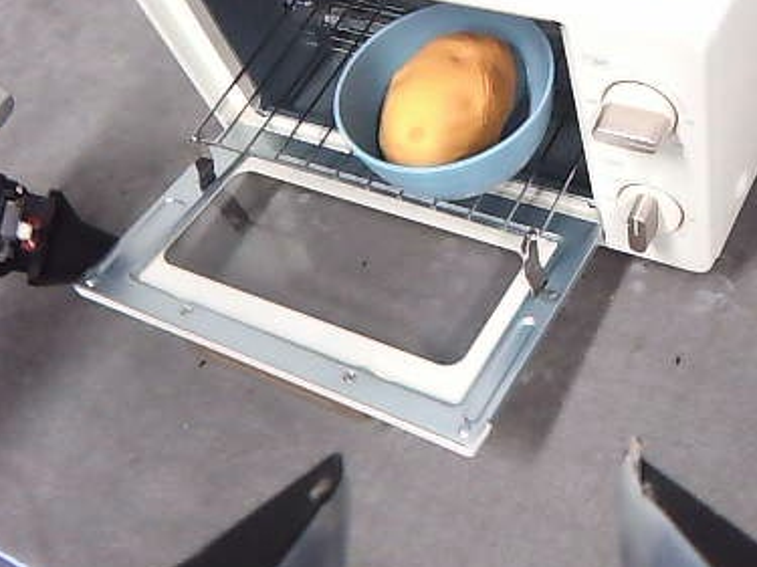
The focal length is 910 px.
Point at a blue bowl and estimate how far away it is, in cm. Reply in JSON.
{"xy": [368, 73], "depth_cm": 50.4}
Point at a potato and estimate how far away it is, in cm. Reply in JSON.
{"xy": [449, 103], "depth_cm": 46.9}
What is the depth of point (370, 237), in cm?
61.9
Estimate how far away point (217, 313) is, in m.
0.56
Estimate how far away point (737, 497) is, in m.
0.47
